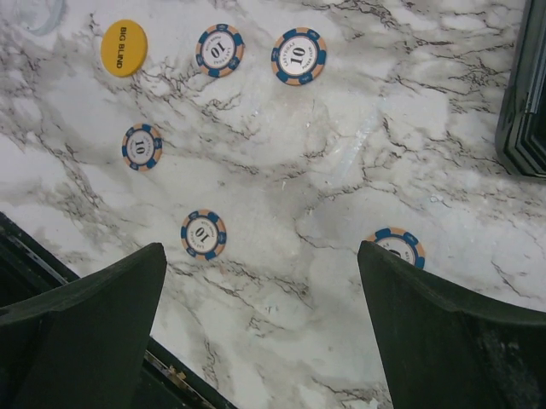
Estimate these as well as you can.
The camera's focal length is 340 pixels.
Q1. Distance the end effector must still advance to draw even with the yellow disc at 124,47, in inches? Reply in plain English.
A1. Counting only the direction the gripper points, the yellow disc at 124,47 is ahead of the jaw tips by 8.2 in.

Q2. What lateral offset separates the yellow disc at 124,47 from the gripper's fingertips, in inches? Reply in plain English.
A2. The side-to-side move that centers the gripper on the yellow disc at 124,47 is 4.8 in to the left.

